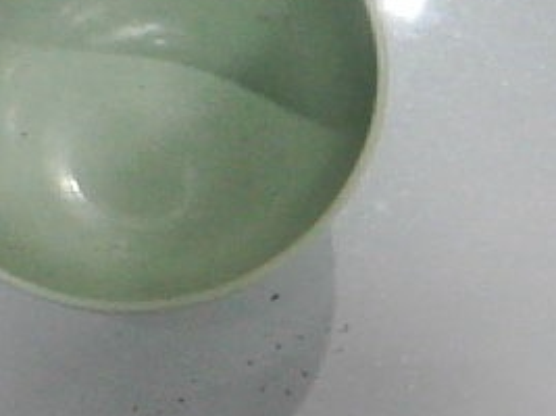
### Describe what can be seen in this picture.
Part of a shiny, empty round dish is seen from above on a pale surface, with a shadow and some small dark specks beside it.

### Depth estimate for the spot at (390, 250), please.
33.1 centimeters.

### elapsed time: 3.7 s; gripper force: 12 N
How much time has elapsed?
The elapsed time is 3.7 s.

### depth from camera for the green bowl at (130, 84)
32.6 centimeters.

### I want to know how far the spot at (338, 84) is from the green bowl at (130, 84).
7.0 centimeters.

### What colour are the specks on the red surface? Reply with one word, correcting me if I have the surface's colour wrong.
Grey

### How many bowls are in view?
Just one bowl

